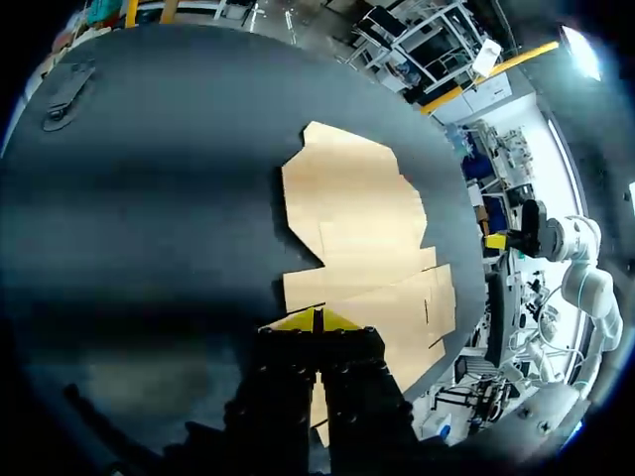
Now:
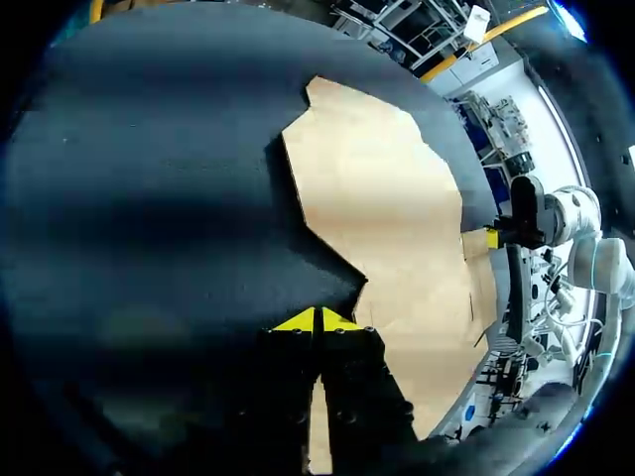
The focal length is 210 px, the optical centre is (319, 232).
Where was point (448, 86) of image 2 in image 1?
[458, 114]
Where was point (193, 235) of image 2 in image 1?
[227, 224]
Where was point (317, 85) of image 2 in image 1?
[312, 130]
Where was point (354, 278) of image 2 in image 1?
[319, 265]
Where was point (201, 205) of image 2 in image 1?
[233, 208]
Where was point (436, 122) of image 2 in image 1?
[421, 155]
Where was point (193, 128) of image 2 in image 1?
[230, 158]
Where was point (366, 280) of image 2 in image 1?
[327, 268]
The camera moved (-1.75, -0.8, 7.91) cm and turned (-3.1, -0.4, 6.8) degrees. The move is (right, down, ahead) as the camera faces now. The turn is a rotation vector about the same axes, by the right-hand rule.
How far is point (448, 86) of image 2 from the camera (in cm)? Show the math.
In image 1: (458, 114)
Lens distortion: too large to triangulate
Depth ≈ 270.4 cm
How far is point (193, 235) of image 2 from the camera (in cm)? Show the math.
In image 1: (227, 224)
Lens distortion: too large to triangulate
Depth ≈ 8.8 cm
